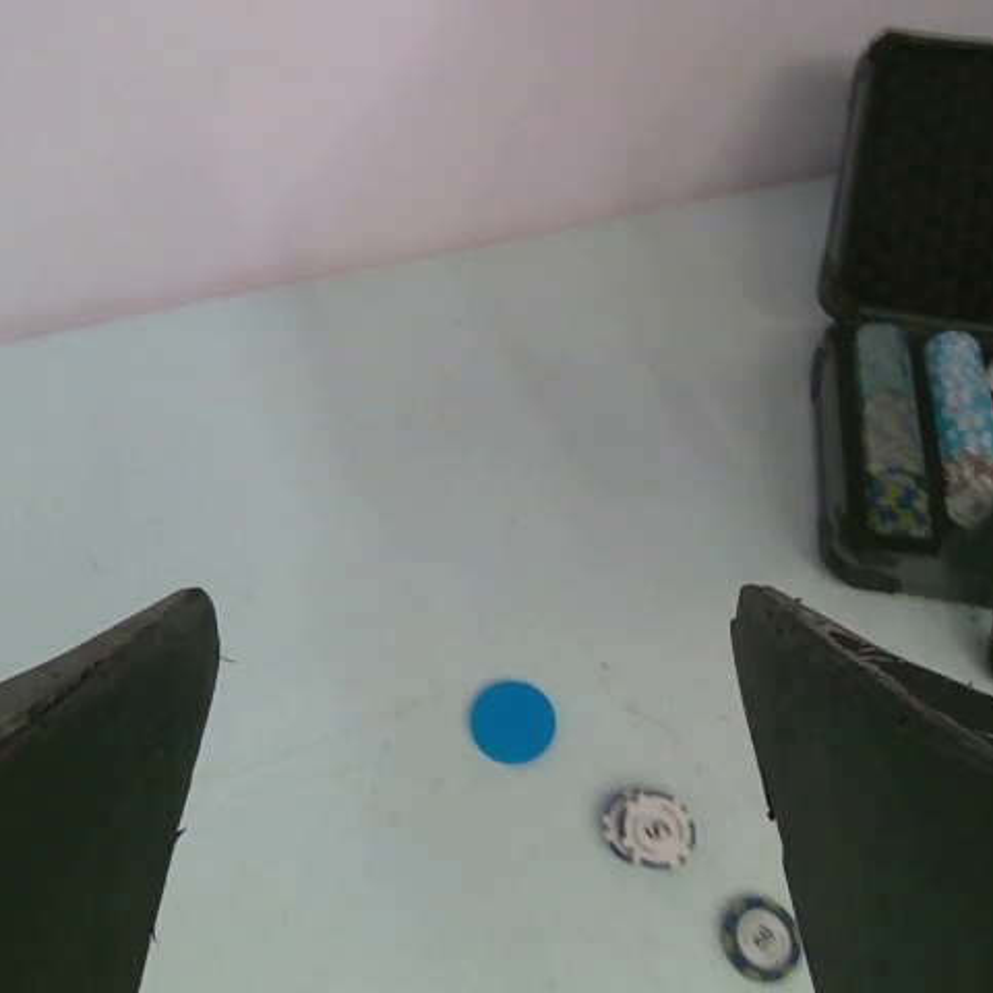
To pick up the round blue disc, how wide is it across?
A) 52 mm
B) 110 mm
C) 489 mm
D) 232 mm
A)
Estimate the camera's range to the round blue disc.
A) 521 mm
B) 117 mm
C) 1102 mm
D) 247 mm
A)
